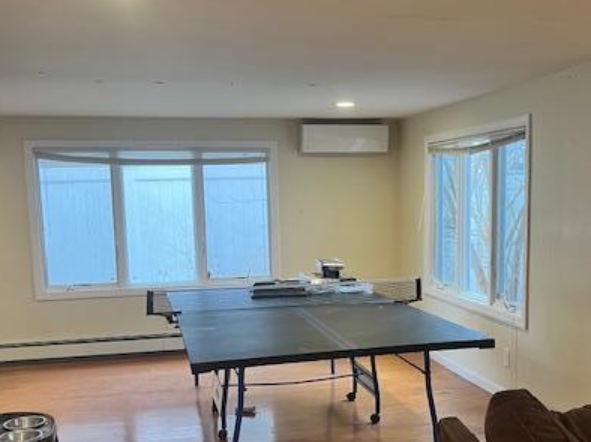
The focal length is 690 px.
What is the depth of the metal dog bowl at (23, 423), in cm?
373.0
